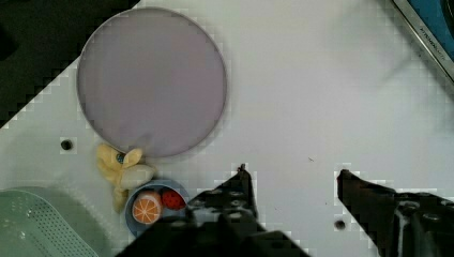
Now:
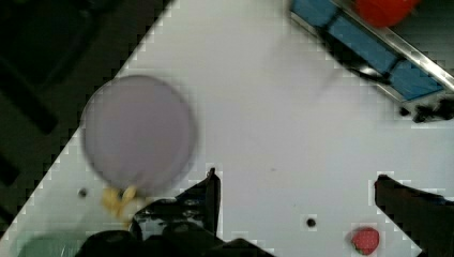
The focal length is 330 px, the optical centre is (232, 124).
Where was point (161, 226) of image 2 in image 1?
on the gripper
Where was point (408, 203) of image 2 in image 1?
on the gripper
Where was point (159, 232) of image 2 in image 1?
on the gripper
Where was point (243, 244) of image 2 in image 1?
on the gripper
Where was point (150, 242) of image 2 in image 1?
on the gripper
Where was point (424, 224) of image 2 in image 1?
on the gripper
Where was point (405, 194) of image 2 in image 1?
on the gripper
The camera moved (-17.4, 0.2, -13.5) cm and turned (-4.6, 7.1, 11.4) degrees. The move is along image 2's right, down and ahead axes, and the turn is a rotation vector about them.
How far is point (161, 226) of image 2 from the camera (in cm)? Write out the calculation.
Match in image 1: it moves with the camera, so can't triangulate
Depth by eye ≈ 10.6 cm
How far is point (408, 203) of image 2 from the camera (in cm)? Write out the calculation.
Match in image 1: it moves with the camera, so can't triangulate
Depth by eye ≈ 14.2 cm
